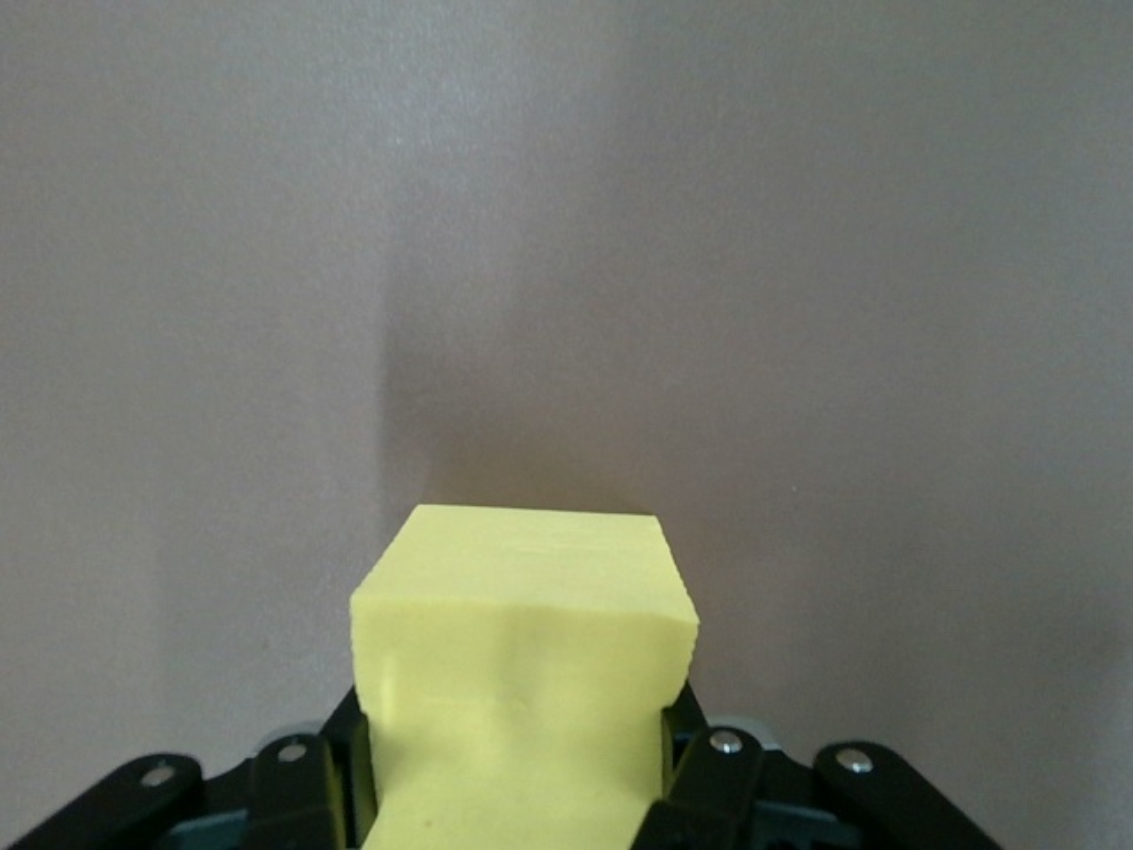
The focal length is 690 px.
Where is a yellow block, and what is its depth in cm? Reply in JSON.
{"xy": [524, 638], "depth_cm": 11.5}
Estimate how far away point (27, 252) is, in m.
0.170
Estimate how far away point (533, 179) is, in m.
0.169
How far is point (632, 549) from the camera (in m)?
0.146
